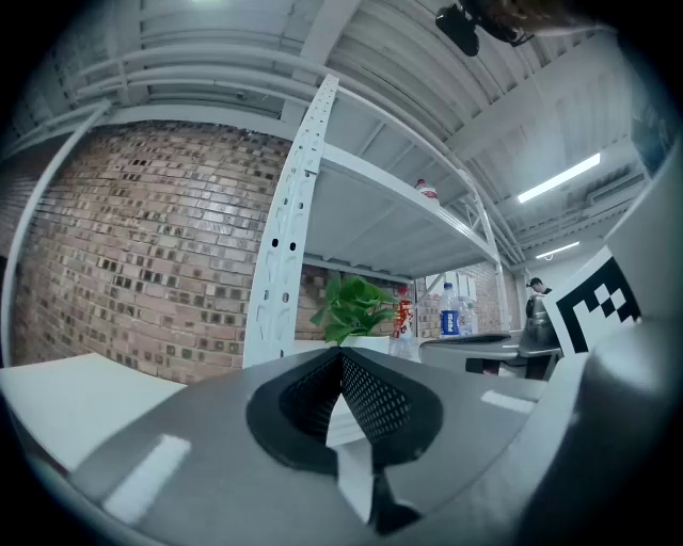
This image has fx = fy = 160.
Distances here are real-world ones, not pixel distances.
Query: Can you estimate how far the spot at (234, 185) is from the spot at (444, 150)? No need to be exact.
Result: 1.97 m
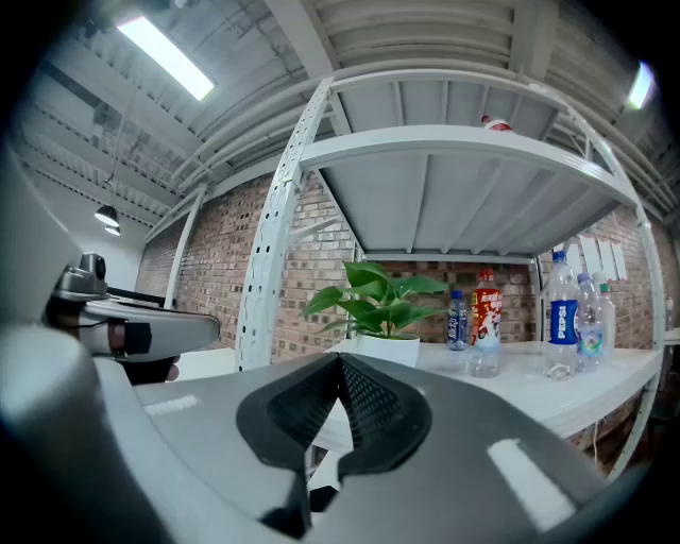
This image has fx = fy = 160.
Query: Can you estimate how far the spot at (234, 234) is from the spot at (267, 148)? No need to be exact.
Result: 1.30 m
